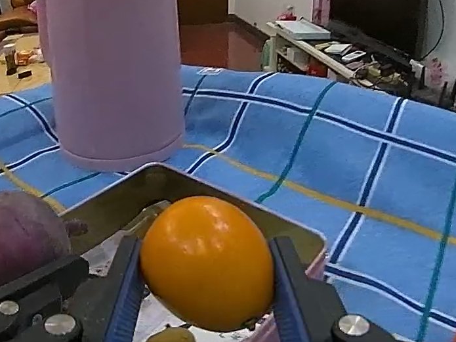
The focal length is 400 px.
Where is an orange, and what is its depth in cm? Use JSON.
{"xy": [207, 265], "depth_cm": 9.9}
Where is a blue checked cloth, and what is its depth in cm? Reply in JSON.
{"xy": [444, 218], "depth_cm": 28.9}
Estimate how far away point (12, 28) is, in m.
3.057
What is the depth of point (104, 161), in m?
0.381
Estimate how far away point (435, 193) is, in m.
0.306
